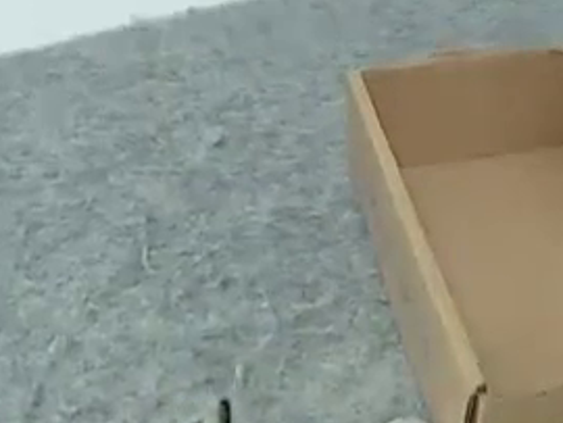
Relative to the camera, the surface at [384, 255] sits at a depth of 333mm.
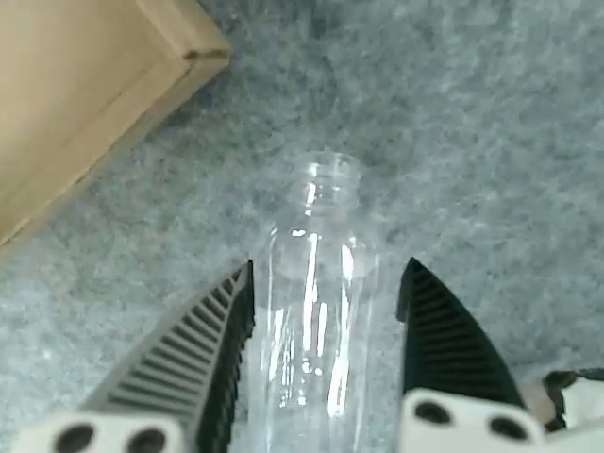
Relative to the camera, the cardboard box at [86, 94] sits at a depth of 136mm.
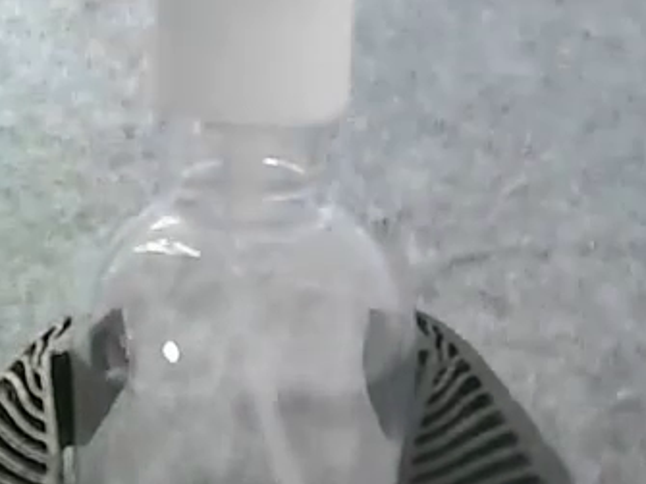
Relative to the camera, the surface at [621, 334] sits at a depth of 284mm.
